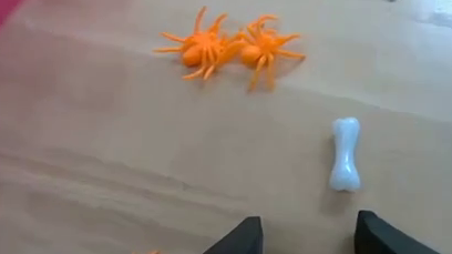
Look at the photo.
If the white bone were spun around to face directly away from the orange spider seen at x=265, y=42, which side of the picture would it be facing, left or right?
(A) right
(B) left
(A)
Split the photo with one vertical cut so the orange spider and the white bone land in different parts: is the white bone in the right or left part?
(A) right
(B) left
(A)
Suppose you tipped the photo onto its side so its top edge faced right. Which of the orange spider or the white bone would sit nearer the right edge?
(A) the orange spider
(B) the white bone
(A)
